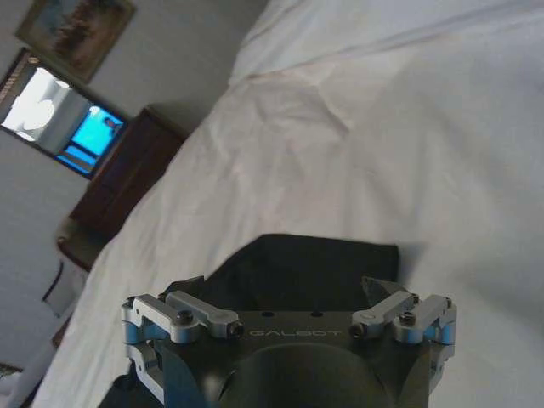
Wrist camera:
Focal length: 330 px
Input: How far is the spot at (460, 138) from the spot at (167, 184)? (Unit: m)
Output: 1.12 m
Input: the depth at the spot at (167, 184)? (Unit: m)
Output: 1.24 m
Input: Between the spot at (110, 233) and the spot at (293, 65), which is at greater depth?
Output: The spot at (110, 233)
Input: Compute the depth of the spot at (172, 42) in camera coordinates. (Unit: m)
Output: 3.04 m
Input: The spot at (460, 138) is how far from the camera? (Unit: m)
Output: 0.26 m
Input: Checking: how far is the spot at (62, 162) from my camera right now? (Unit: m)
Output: 3.09 m
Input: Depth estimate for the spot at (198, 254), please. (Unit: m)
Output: 0.55 m
